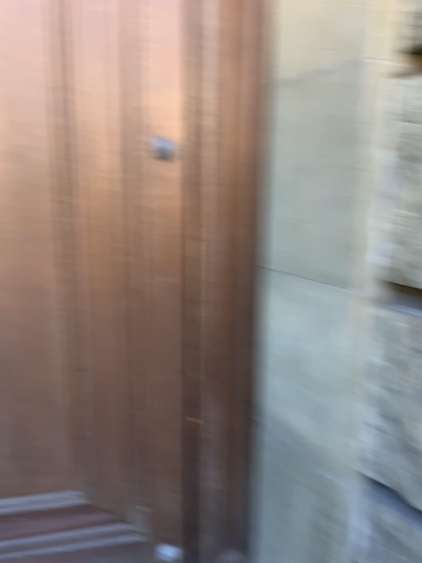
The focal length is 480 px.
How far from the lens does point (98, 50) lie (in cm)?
121

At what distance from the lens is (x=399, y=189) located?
1.05 metres

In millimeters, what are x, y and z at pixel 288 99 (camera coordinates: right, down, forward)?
(209, -490, 1280)

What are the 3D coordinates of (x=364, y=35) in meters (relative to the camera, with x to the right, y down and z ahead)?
(0.34, -0.54, 1.05)

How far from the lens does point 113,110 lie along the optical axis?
1253 millimetres

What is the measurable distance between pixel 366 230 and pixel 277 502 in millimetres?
917

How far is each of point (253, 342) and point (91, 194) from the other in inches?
25.5

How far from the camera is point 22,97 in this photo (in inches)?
47.4

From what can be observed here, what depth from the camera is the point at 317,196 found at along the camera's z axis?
1.22 metres

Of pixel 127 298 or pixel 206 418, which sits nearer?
pixel 127 298

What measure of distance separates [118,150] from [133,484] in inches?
39.5

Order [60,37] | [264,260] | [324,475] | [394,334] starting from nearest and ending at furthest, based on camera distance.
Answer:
[394,334], [60,37], [324,475], [264,260]

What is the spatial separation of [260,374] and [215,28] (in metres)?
1.00

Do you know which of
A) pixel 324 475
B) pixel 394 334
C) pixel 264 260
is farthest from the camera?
pixel 264 260

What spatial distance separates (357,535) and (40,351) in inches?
38.6

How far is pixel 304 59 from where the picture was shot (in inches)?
47.8

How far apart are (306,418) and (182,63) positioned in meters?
1.02

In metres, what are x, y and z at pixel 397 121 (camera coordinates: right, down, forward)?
(0.40, -0.35, 1.03)

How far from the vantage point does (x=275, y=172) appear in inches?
53.4

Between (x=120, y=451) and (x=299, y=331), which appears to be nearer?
(x=299, y=331)

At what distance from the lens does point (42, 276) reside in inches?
51.3

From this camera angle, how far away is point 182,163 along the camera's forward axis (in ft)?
4.32
